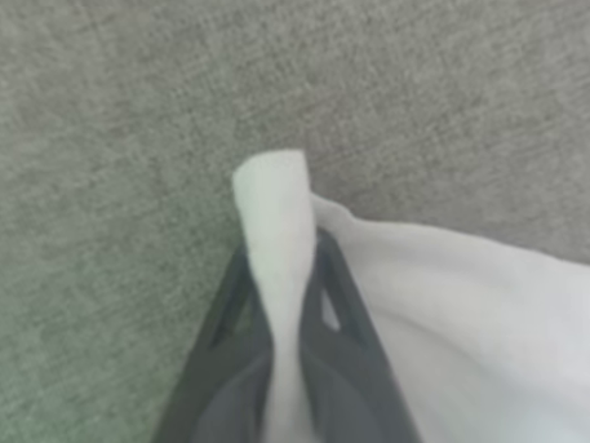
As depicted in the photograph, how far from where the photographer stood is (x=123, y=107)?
3.15 inches

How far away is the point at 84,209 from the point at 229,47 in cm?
2.8

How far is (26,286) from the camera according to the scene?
0.269ft

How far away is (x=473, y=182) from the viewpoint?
0.09 m

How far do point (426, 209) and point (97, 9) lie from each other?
0.05 meters

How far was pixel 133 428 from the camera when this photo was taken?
3.42 inches

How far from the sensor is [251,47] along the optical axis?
0.08 meters

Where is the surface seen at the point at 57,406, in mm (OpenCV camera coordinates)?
(-32, 24, 85)

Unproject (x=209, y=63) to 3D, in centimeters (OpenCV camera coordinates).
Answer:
(-1.1, -2.0, 8.0)

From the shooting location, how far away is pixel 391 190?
8.6cm

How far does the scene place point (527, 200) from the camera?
8.8 cm

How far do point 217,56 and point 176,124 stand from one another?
10mm

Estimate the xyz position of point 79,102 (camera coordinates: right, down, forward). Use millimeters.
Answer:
(-27, -15, 79)

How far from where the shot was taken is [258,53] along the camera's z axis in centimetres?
8.1

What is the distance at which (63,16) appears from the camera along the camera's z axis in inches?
3.07
